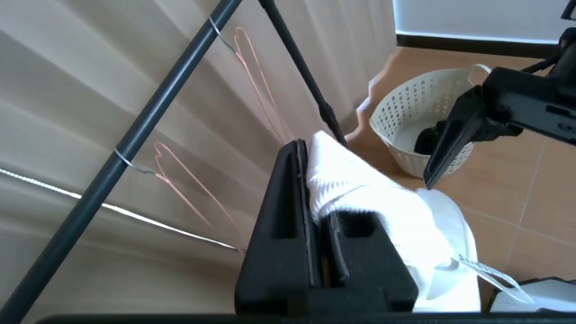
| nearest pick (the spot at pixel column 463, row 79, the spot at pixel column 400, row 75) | The spot at pixel column 463, row 79. |
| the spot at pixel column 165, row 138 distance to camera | 0.644 meters. |
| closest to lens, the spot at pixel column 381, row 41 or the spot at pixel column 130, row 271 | The spot at pixel column 130, row 271. |
